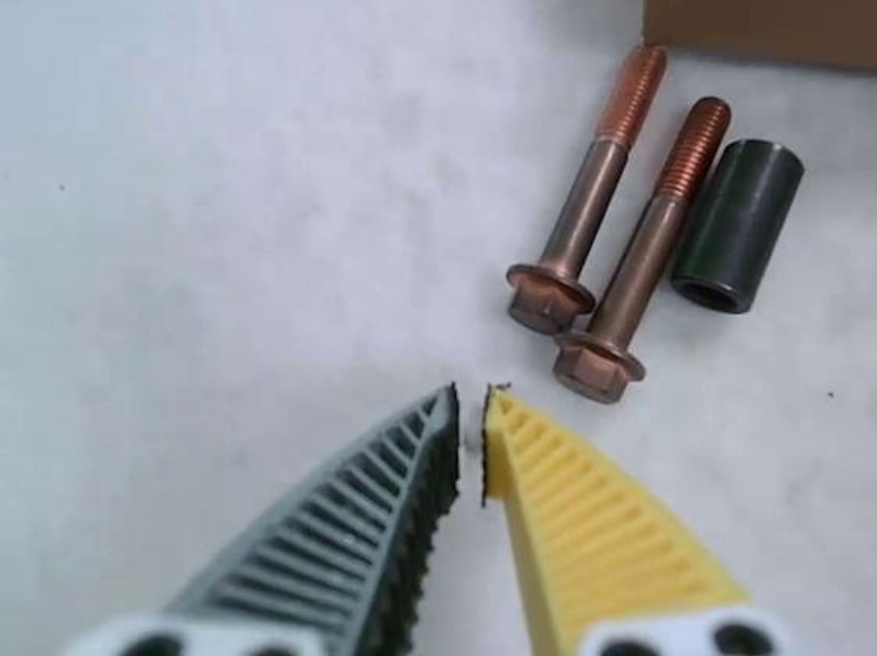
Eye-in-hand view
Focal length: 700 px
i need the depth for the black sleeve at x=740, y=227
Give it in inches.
5.7 inches

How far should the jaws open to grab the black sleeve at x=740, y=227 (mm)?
19 millimeters

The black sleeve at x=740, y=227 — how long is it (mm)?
37 millimeters

